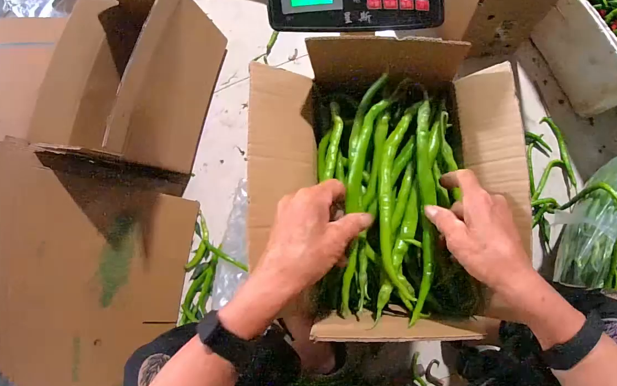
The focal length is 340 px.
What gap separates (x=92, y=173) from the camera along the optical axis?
559mm

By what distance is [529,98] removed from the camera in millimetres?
666

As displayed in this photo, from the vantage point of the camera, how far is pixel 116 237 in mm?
590

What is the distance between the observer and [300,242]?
272 mm

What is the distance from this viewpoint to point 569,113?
641mm

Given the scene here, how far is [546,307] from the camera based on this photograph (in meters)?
0.214

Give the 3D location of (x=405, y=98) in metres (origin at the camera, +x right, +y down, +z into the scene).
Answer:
(0.118, -0.119, 0.394)

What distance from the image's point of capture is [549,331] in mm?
212

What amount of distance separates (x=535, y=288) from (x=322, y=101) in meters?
0.320

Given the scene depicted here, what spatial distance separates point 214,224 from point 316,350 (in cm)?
35.5

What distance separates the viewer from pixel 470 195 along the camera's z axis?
0.288 metres

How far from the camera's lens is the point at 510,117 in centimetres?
31.7

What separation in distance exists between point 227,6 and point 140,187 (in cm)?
55.3

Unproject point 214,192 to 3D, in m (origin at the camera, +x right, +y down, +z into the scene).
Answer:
(-0.213, -0.004, 0.750)

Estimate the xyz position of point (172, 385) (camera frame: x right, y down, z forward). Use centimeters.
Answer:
(-10.5, 14.3, 21.1)

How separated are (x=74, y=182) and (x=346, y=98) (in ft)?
1.684
